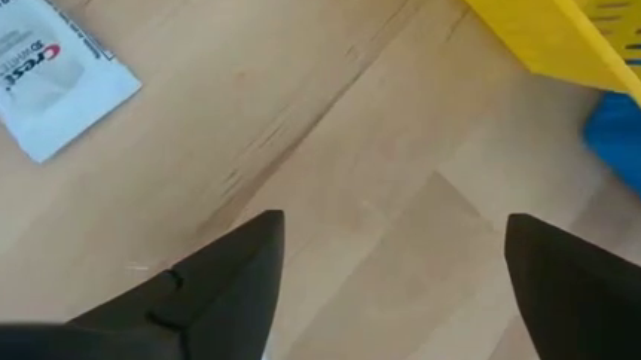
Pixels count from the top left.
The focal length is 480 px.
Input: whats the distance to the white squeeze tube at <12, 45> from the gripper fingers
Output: 12.0 cm
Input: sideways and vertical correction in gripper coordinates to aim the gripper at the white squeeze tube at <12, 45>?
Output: 10.7 cm left, 3.6 cm up
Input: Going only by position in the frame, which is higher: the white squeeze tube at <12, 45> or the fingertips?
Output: the white squeeze tube at <12, 45>
